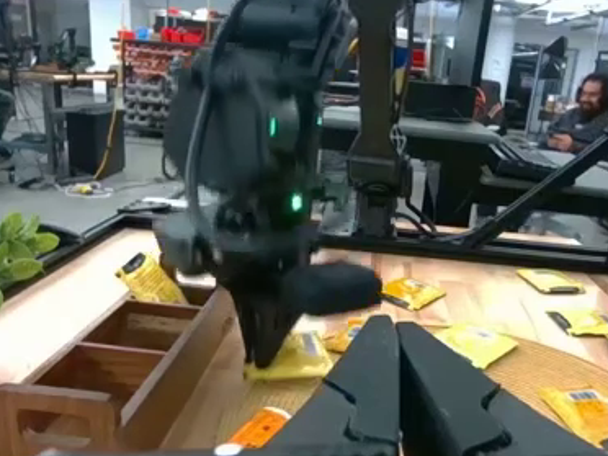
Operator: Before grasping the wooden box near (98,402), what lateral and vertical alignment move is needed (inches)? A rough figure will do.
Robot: left by 6in and down by 5in
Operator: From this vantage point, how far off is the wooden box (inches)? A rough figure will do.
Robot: about 12in
